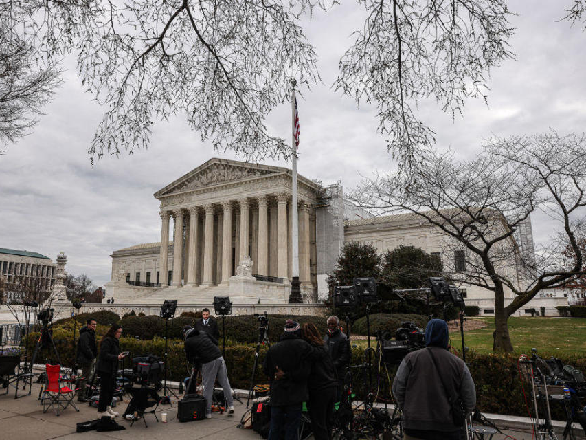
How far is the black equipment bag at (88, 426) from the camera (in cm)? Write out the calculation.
Endpoints: (76, 428), (98, 423)
True span ≈ 36.9 cm
Span in the image = √((98 − 76)² + (428 − 423)²) = 23 px
Focal length ≈ 410 px
Depth = focal length × true span / span in the image = 410 × 36.9 / 23 = 657.8 cm
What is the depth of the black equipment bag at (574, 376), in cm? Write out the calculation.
Endpoints: (563, 369), (585, 381)
True span ≈ 36.5 cm
Span in the image = √((585 − 563)² + (381 − 369)²) = 25 px
Depth = focal length × true span / span in the image = 410 × 36.5 / 25 = 598.6 cm
